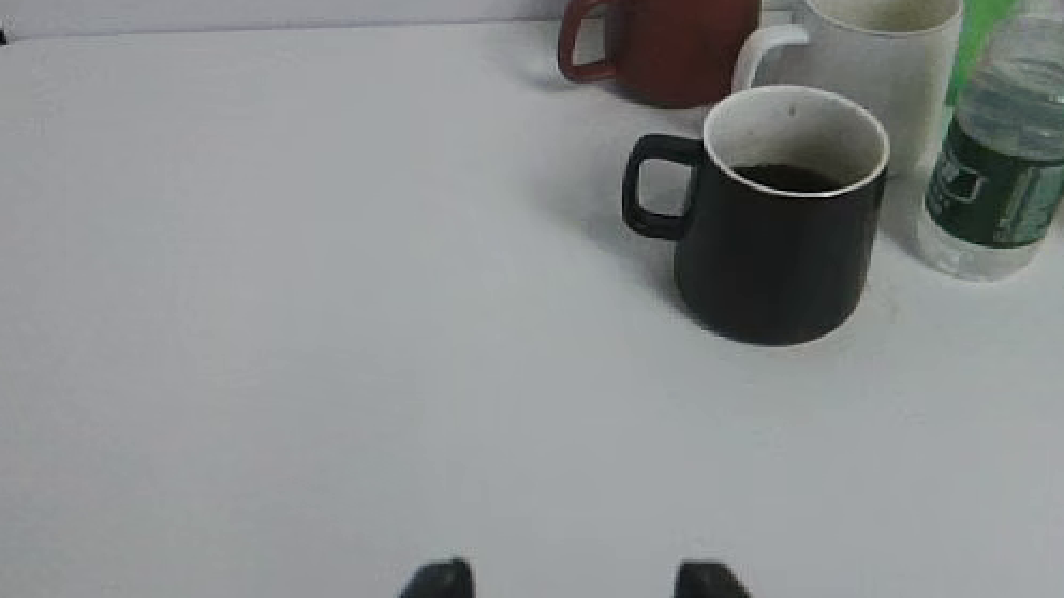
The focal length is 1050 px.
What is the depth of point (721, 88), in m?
0.609
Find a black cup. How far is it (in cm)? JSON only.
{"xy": [773, 232], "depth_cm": 44.4}
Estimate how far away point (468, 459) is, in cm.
44.0
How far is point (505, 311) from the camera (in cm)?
50.0
